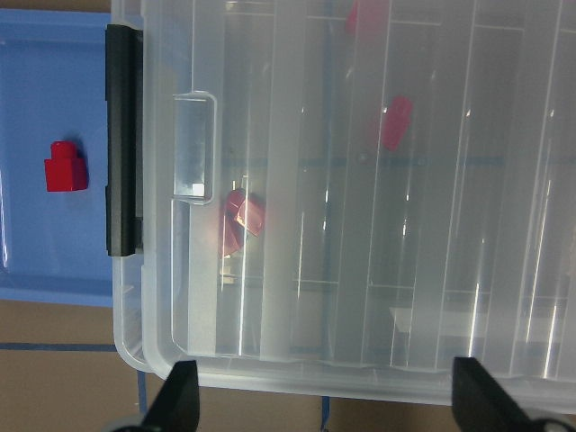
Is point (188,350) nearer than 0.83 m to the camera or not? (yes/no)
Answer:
Yes
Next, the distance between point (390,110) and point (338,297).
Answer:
0.15 m
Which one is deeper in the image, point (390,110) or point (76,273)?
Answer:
Point (76,273)
